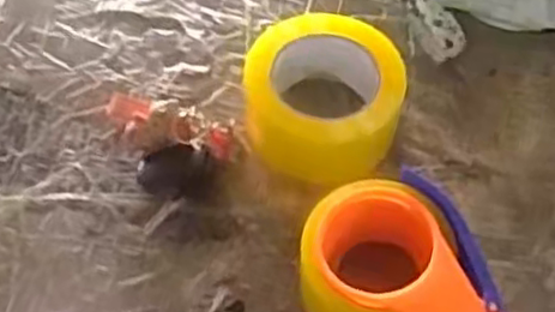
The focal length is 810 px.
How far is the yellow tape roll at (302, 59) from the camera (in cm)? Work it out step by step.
Opposite edges: (324, 12), (324, 190)
True size ≈ 13.2 cm
Size in pixels = 190 − 12 = 178 px
Depth = focal length × true size ÷ size in pixels = 810 × 13.2 ÷ 178 = 60.1 cm
